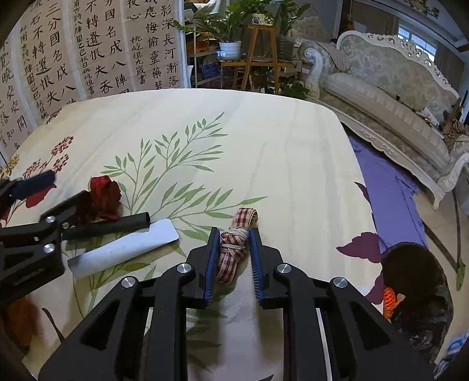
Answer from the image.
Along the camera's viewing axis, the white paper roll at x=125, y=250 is 0.108 m out.
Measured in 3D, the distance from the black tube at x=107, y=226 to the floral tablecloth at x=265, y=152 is 0.164 m.
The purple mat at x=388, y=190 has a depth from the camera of 0.944 m.
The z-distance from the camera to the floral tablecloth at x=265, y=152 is 0.187 m.
